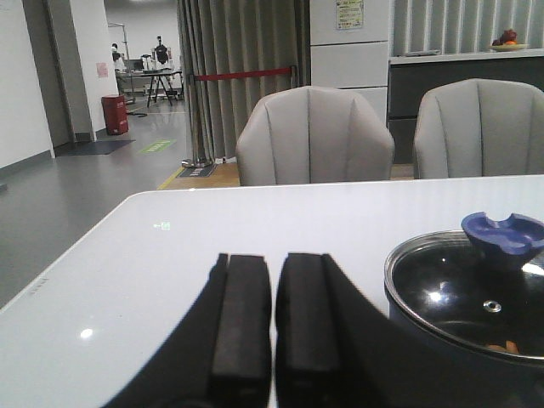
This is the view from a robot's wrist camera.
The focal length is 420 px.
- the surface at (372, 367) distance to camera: 6.6 centimetres
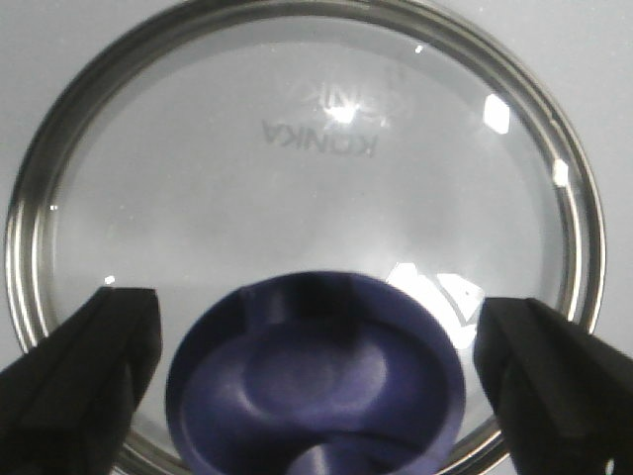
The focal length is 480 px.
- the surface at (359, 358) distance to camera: 10.5 centimetres
